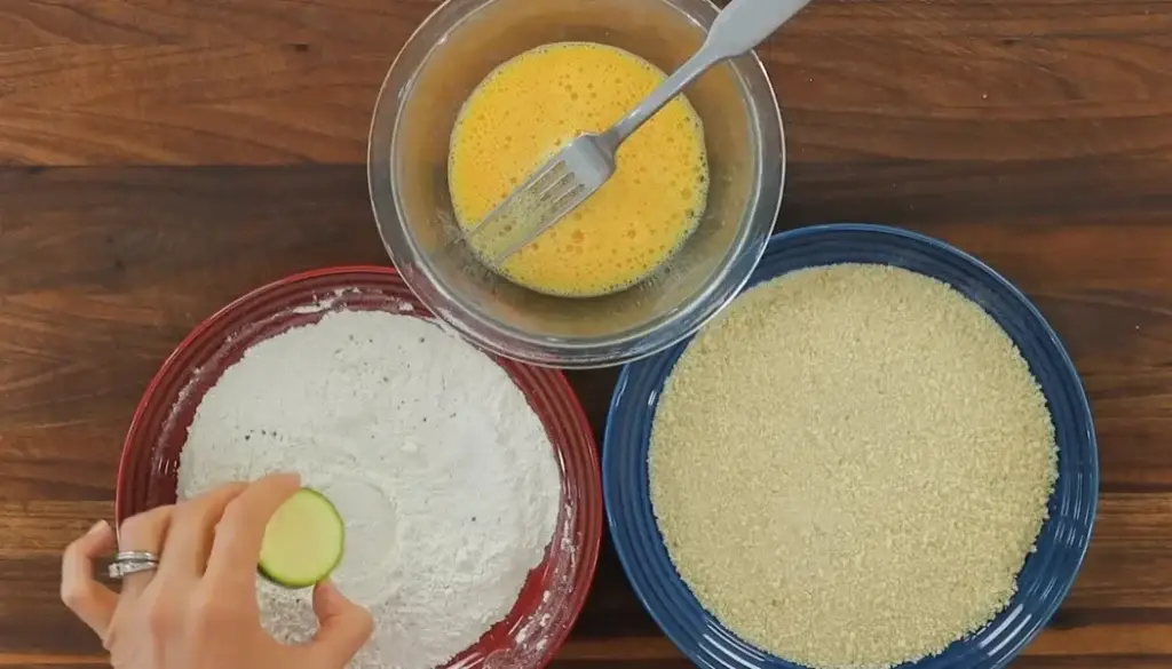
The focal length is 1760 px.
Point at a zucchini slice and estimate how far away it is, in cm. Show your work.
Location: (302, 541)
Opposite edges: (282, 584), (325, 495)
Size in the image = √((325 − 282)² + (584 − 495)²) = 99 px
Physical size ≈ 4.0 cm
Distance = focal length × physical size / size in the image = 1760 × 4.0 / 99 = 71.1 cm
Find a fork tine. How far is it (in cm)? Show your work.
Location: (546, 220)
Opposite edges: (493, 261), (585, 186)
Size in the image = √((585 − 493)² + (261 − 186)²) = 119 px
Physical size ≈ 4.7 cm
Distance = focal length × physical size / size in the image = 1760 × 4.7 / 119 = 69.5 cm
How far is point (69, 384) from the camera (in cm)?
78.8
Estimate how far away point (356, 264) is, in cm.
78.3
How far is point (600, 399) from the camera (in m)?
0.788
